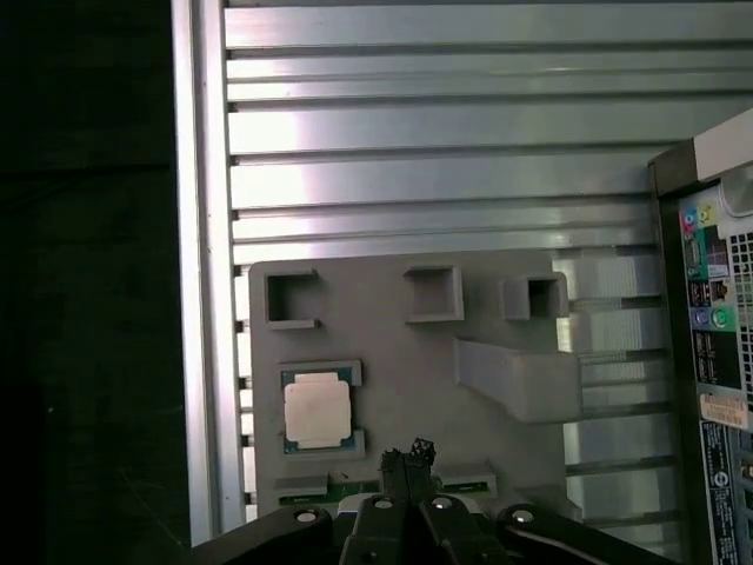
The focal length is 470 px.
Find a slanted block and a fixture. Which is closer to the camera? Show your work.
Slanted block: pixel (517, 377), depth ≈ 19.4 cm
Fixture: pixel (401, 341), depth ≈ 32.9 cm
Comparison: 19.4 < 32.9
Closer: slanted block
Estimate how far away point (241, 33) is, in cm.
34.2
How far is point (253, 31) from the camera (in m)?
0.343
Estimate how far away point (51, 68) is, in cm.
115.2
